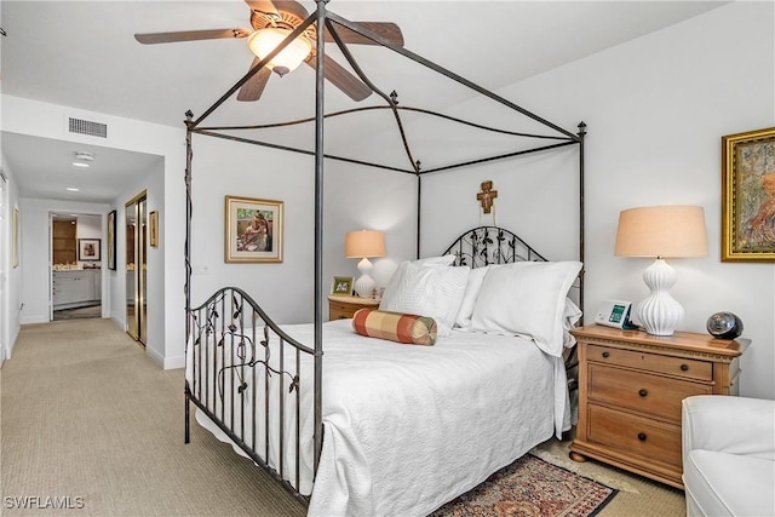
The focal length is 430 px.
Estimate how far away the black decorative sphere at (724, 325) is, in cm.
210.5
